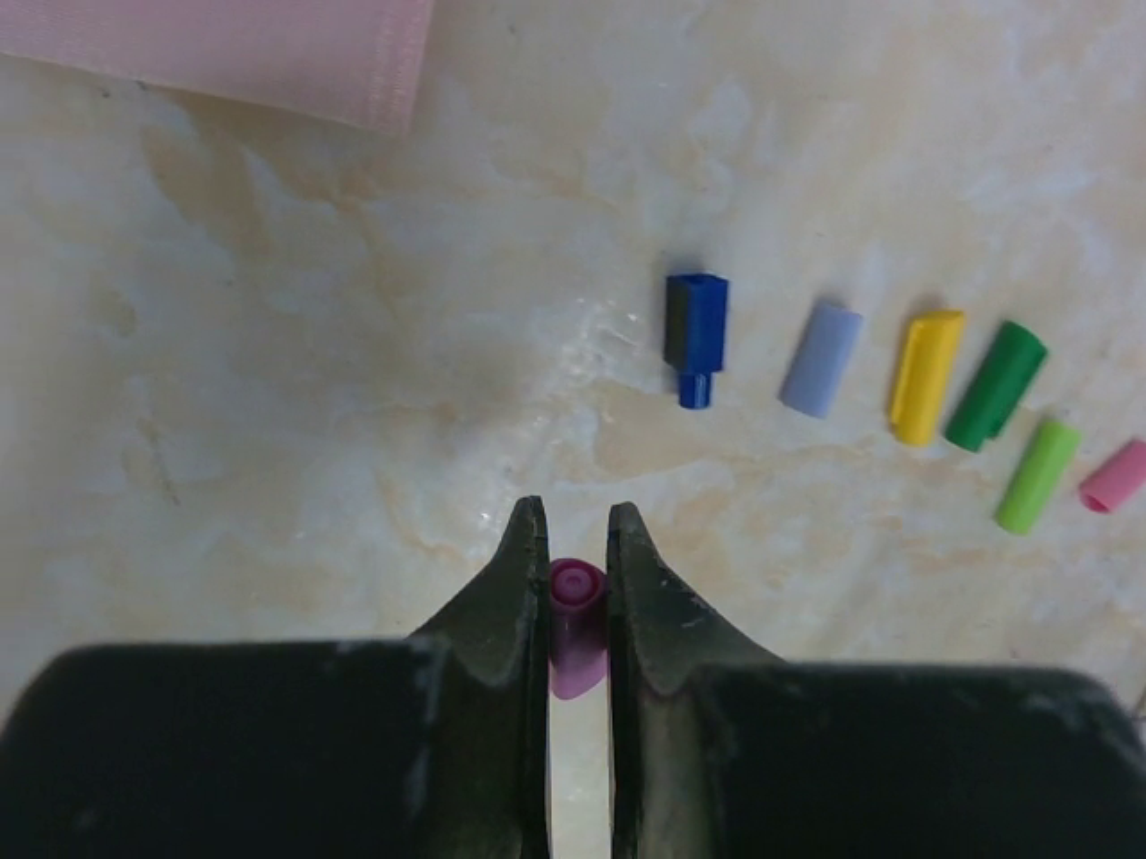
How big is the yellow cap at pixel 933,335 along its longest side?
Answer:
about 1.6 in
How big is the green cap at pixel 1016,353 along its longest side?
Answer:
about 1.6 in
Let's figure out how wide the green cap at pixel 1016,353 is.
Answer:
about 0.6 in
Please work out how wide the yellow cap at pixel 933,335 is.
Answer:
about 0.5 in
